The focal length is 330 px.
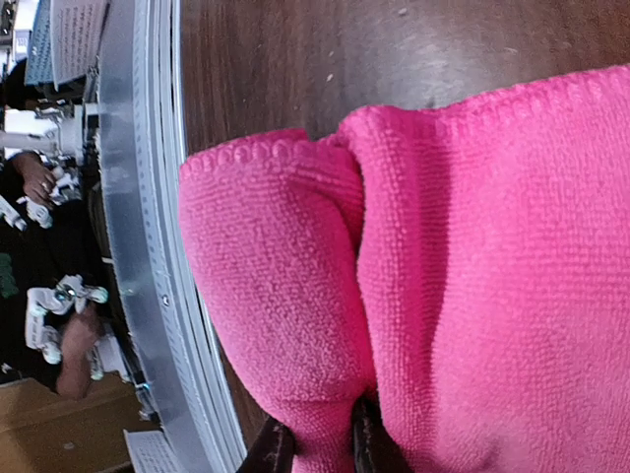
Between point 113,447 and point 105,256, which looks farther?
point 113,447

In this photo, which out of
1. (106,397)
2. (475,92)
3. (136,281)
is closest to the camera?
(475,92)

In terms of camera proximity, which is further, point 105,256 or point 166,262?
point 105,256

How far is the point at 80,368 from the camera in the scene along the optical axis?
0.712 m

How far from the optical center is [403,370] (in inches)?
2.68

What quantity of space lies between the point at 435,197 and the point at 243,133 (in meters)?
0.091

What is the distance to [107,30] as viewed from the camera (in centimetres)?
41.8

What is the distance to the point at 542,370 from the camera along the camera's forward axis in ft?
0.167

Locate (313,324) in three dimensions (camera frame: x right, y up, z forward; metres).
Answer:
(-0.001, -0.019, 0.071)

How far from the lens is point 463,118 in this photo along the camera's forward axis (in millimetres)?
61

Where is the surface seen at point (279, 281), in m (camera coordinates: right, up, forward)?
(-0.009, -0.010, 0.070)

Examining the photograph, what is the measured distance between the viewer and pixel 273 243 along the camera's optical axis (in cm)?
6.8

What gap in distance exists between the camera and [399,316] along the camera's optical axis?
67mm

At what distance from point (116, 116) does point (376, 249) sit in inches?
17.10

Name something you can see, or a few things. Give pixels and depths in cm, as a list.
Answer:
- pink towel [472, 297]: 6.2 cm

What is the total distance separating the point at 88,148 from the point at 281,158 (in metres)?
0.909

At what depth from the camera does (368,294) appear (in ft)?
0.228
